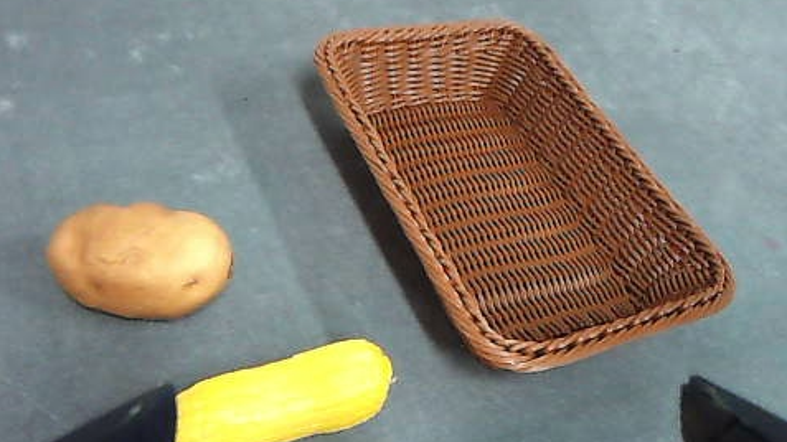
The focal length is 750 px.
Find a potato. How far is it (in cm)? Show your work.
Position in the image: (142, 259)
Edges: (139, 203), (139, 317)
Size in the image = 317 − 203 = 114 px
True size ≈ 6.1 cm
Distance = focal length × true size / size in the image = 750 × 6.1 / 114 = 40.1 cm
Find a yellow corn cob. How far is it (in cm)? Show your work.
Position in the image: (322, 391)
Edges: (269, 364), (288, 441)
Size in the image = √((288 − 269)² + (441 − 364)²) = 79 px
True size ≈ 4.0 cm
Distance = focal length × true size / size in the image = 750 × 4.0 / 79 = 38.0 cm
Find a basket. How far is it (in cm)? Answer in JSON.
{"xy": [560, 256], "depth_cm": 52.8}
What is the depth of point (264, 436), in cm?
36.8
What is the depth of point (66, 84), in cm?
52.8
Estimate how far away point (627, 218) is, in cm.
52.7
